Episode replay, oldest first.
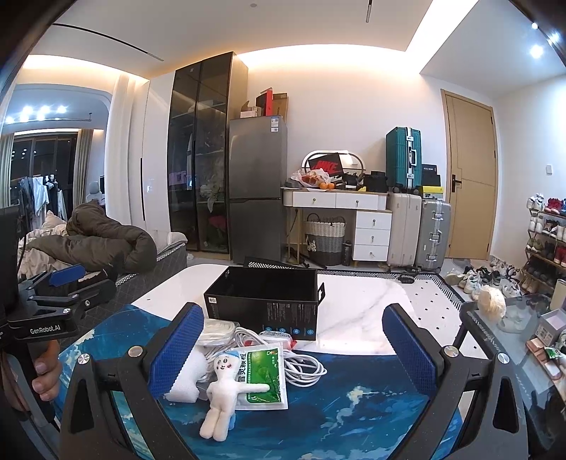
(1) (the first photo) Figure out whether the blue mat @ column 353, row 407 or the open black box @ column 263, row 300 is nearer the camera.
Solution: blue mat
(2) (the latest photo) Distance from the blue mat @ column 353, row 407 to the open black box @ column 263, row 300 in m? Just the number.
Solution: 0.17
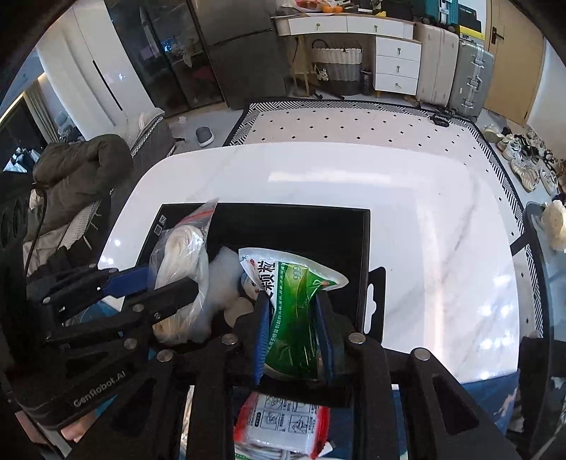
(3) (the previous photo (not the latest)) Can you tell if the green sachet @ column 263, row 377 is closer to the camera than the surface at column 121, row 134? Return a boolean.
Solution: True
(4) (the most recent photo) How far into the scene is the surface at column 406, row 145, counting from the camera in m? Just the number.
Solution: 1.00
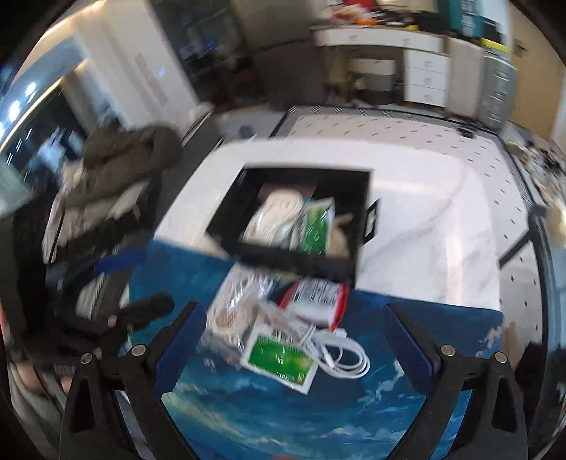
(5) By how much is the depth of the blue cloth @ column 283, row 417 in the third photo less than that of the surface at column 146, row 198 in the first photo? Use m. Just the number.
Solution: 1.86
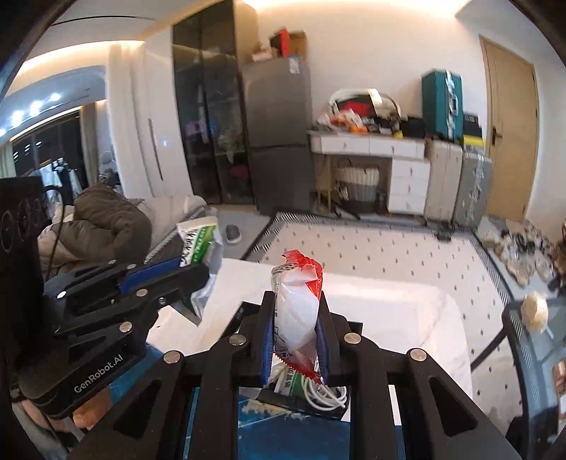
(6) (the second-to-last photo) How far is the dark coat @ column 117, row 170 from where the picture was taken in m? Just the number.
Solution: 0.65
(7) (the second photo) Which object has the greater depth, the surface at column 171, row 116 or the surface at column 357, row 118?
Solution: surface at column 171, row 116
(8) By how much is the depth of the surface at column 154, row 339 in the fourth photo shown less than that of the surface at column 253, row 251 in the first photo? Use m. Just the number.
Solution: 1.64
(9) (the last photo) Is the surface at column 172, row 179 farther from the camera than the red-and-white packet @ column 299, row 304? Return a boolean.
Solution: True
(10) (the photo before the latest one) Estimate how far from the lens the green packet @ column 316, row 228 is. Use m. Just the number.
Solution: 0.23
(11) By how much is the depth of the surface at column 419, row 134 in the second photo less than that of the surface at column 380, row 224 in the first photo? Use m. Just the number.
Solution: 0.72
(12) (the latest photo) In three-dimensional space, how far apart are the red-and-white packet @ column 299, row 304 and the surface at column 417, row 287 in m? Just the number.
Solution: 0.38
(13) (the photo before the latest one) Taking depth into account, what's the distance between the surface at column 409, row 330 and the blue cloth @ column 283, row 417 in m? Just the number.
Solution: 0.18
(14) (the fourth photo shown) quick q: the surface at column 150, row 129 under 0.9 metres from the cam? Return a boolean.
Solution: False
